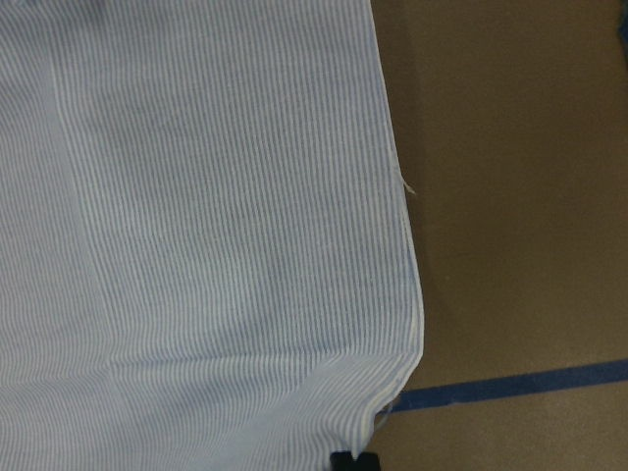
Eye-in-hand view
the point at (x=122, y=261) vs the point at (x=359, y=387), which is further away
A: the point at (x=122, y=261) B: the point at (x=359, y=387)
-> A
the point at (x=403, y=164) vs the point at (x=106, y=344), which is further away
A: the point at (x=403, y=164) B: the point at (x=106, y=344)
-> B
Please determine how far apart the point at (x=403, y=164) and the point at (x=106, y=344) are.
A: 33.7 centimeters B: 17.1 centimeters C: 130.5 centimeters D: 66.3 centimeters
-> B
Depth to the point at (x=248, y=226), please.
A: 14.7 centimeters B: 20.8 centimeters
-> B
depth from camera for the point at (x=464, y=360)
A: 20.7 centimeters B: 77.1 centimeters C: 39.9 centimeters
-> A
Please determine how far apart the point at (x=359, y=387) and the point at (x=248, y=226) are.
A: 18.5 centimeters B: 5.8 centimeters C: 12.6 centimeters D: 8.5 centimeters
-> D
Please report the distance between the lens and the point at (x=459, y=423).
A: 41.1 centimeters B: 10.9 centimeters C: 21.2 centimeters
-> C
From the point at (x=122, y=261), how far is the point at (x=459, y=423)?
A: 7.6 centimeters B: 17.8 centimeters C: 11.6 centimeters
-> B
